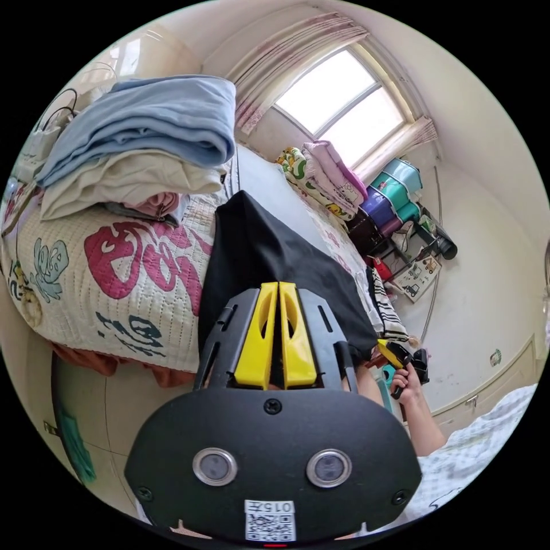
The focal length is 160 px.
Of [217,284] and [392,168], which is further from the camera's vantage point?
[392,168]

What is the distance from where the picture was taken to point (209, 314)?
0.199 metres

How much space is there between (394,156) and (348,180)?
4.119ft

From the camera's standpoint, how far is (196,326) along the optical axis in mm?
194

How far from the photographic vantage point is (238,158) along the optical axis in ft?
2.432

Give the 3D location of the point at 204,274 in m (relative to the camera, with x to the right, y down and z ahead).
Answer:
(-0.109, -0.009, 0.229)

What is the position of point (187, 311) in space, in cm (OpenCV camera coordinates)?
(-11.6, 4.1, 18.8)

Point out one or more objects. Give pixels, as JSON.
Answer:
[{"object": "quilt", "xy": [114, 275]}, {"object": "small white sticker", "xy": [270, 521]}, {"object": "black short sleeve", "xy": [270, 251]}]

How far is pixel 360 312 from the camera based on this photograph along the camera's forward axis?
1.670 feet

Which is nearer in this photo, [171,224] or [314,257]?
[171,224]

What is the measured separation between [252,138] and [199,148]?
196.7 centimetres

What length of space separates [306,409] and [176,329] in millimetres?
194

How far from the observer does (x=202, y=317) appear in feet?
0.637

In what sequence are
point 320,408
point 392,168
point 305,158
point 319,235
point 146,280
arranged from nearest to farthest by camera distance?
point 320,408 < point 146,280 < point 319,235 < point 305,158 < point 392,168

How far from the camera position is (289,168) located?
1287 mm

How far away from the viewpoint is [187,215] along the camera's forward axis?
0.966ft

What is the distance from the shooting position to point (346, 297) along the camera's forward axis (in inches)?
19.62

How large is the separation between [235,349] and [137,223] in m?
0.251
